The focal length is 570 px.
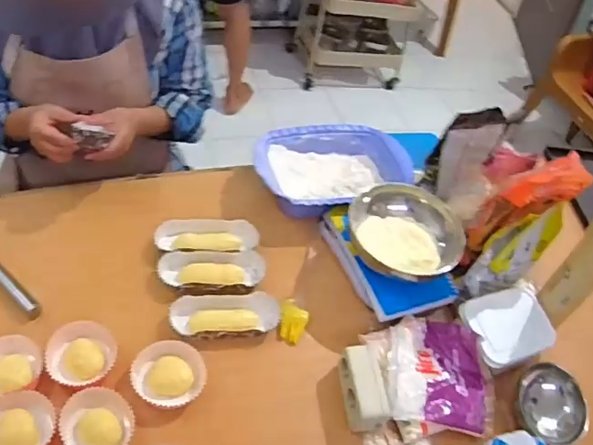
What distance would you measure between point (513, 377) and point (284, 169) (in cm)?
52.2

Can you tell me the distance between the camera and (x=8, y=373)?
63.6 centimetres

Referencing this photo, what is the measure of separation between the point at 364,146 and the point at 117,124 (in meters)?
0.441

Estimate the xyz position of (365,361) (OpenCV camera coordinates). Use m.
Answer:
(0.092, 0.174, 0.706)

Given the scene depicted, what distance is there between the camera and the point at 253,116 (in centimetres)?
215.3

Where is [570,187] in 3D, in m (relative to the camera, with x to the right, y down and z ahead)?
(0.419, -0.063, 0.784)

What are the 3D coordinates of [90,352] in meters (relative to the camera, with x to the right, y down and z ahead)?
(-0.264, 0.167, 0.680)

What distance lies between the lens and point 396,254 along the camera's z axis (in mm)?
823

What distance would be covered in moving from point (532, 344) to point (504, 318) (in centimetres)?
5.7

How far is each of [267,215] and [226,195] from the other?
74mm

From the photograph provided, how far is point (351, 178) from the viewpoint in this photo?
94.3 centimetres

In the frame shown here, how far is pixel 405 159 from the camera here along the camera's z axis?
94.9 cm

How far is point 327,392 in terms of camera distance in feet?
2.378

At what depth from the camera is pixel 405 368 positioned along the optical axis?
2.419 feet

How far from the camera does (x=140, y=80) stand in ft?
3.011

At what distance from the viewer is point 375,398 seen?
67.5 cm
